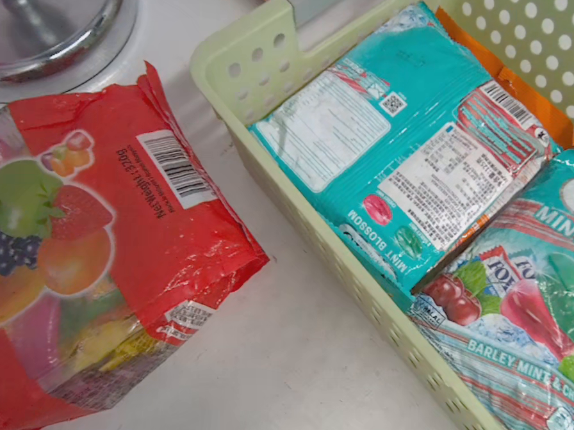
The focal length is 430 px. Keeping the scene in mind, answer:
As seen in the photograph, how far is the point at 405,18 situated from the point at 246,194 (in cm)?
15.3

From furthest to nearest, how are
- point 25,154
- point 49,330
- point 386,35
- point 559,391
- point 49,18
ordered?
point 49,18 > point 386,35 > point 25,154 > point 49,330 > point 559,391

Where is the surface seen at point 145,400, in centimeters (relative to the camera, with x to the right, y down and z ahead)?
(-7.8, 10.0, 25.0)

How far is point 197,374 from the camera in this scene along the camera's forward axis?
25.3cm

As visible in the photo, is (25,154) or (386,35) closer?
(25,154)

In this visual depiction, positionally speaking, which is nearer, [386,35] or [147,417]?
[147,417]

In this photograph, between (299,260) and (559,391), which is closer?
(559,391)

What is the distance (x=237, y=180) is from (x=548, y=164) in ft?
0.646

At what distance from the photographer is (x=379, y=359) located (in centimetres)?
24.7

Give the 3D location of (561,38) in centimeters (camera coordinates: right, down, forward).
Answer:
(17.4, -10.4, 26.0)

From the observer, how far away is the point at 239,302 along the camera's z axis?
0.267m

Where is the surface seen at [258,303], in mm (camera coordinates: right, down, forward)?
(-15, 53, 266)

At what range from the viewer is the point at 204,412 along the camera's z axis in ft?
0.801

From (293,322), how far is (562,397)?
5.87 inches

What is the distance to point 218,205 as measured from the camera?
0.783ft

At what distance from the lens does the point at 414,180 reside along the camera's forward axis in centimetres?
24.5

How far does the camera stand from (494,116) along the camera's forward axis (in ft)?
0.833

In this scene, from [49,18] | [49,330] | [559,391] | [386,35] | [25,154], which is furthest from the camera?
[49,18]

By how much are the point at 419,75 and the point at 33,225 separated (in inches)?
9.01

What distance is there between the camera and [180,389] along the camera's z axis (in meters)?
0.250

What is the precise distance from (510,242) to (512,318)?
41 mm

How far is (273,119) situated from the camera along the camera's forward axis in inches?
10.66

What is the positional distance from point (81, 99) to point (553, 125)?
0.954ft
